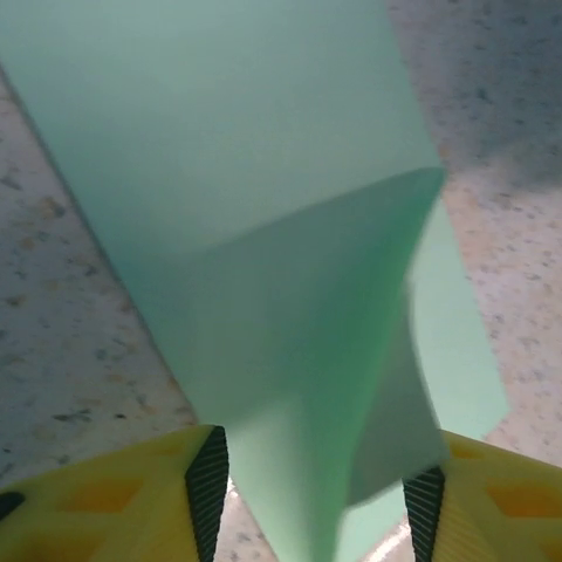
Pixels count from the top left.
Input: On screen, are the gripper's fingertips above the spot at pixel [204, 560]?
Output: yes
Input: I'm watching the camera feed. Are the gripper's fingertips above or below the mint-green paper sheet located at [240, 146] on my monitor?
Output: below
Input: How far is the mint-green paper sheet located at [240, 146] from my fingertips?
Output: 7.1 cm
